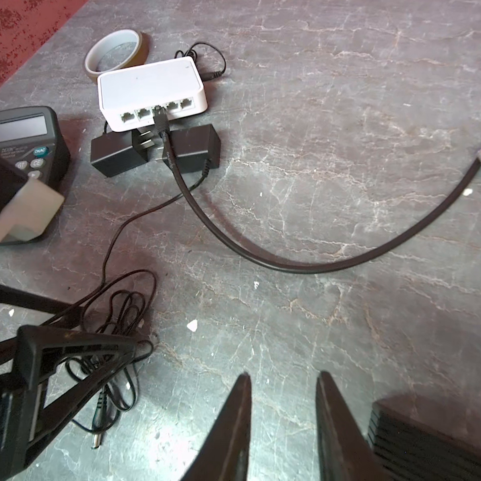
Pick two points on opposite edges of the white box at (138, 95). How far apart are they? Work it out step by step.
True size ≈ 10.6 cm
Edge pixels: (99, 104), (202, 83)
Apparent size = √((202 - 99)² + (104 - 83)²) = 105 px
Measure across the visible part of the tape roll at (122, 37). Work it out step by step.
True size ≈ 9.2 cm
Edge pixels: (83, 65), (144, 41)
Apparent size = √((144 - 83)² + (65 - 41)²) = 66 px
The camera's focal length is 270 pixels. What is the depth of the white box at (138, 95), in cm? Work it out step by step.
Distance from the camera = focal length · true size / apparent size = 270 · 10.6 / 105 = 27.3 cm
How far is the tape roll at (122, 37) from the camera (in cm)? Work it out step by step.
Distance from the camera = focal length · true size / apparent size = 270 · 9.2 / 66 = 37.6 cm
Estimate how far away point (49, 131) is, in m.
0.307
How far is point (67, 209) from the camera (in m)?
0.299
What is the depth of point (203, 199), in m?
0.266
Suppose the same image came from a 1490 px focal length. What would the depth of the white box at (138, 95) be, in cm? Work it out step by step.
Distance from the camera = focal length · true size / apparent size = 1490 · 10.6 / 105 = 150.4 cm
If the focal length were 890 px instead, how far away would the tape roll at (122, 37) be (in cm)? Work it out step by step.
Distance from the camera = focal length · true size / apparent size = 890 · 9.2 / 66 = 124.1 cm
